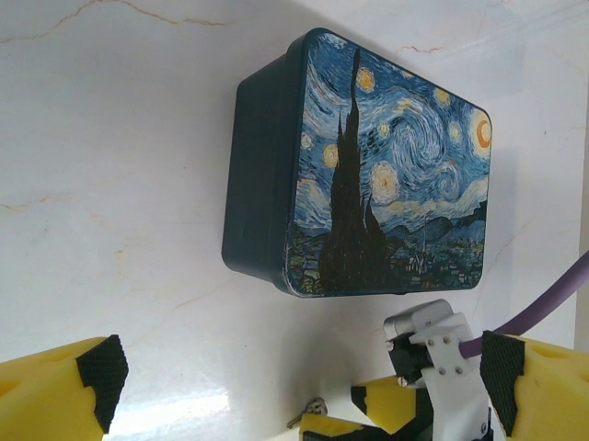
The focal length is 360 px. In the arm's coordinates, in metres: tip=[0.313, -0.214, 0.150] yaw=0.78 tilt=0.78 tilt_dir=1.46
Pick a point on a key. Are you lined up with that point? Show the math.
Key: at (316, 406)
Going straight down, the gripper lands at: (154, 285)
Error right in the image ≈ 0.114 m
Error up in the image ≈ -0.103 m
Image right, in the arm's axes = (cos(yaw), sin(yaw)) = (cos(0.78), sin(0.78)) = (0.711, 0.703)
Image up, in the arm's axes = (-sin(yaw), cos(yaw)) = (-0.703, 0.711)
Move = error right × image right + error up × image up = 0.114 × (0.711, 0.703) + (-0.103) × (-0.703, 0.711) = (0.153, 0.007) m
Goal = tip + move = (0.313, -0.214) + (0.153, 0.007) = (0.466, -0.207) m
Distance to move = √(0.153² + 0.007²) = 0.153 m
Lined up (within 0.02 m)? 0.153 ≥ 0.02, so no
